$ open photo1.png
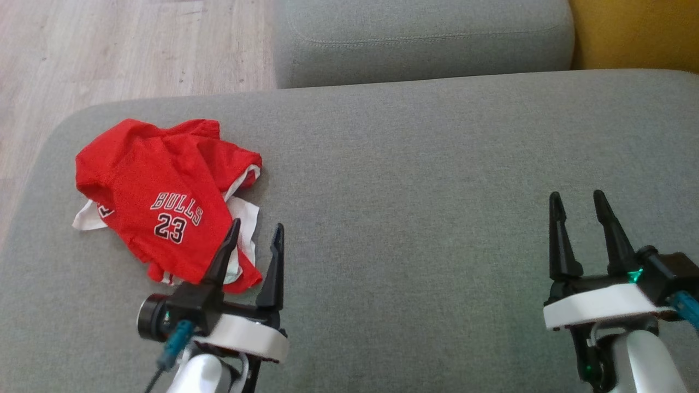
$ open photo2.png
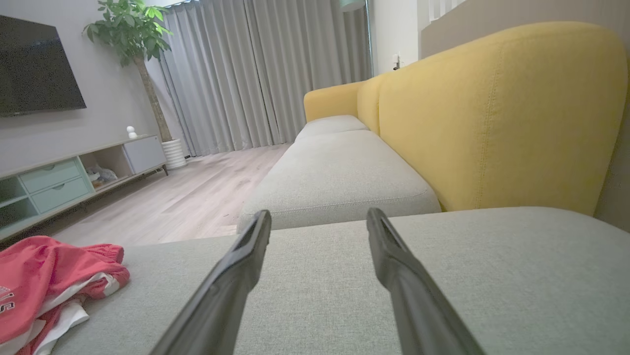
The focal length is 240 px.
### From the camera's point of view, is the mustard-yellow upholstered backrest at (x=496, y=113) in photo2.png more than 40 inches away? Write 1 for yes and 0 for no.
0

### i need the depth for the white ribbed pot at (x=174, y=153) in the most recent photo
120.6 inches.

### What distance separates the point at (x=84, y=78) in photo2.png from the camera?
88.8 inches.

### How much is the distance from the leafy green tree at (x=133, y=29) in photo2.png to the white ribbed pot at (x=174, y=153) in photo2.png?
53.7 inches.

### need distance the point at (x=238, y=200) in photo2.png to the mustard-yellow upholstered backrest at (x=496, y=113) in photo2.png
61.2 inches.

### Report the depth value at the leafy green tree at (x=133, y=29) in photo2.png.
98.2 inches.

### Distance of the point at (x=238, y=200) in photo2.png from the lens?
67.7 inches.

